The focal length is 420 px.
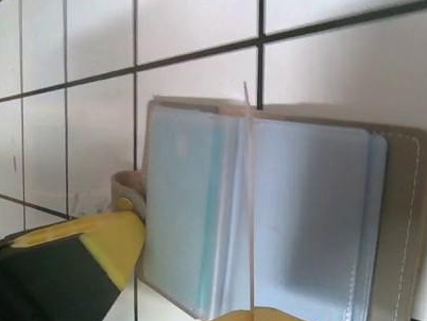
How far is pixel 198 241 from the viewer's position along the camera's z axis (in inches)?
7.59

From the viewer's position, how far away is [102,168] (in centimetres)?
28.4

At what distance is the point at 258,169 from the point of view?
16.5cm

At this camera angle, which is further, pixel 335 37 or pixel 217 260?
pixel 217 260

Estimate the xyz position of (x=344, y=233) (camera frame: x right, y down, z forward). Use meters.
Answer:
(0.044, 0.024, 0.136)

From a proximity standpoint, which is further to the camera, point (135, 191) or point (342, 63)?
point (135, 191)

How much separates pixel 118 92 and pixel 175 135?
7.7 cm

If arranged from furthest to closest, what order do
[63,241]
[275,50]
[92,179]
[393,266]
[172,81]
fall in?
[92,179] > [172,81] > [63,241] > [275,50] > [393,266]

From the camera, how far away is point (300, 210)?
0.492ft

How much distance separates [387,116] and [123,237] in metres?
0.143

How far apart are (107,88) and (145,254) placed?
111mm

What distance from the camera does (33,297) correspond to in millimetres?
193

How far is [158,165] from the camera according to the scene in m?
0.218

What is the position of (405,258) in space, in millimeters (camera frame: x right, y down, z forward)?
(59, 30, 123)

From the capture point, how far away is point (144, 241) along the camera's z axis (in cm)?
22.9

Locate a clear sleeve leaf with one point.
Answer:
(247, 194)

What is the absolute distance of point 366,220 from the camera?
130mm

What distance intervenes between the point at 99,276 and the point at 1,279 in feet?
0.136
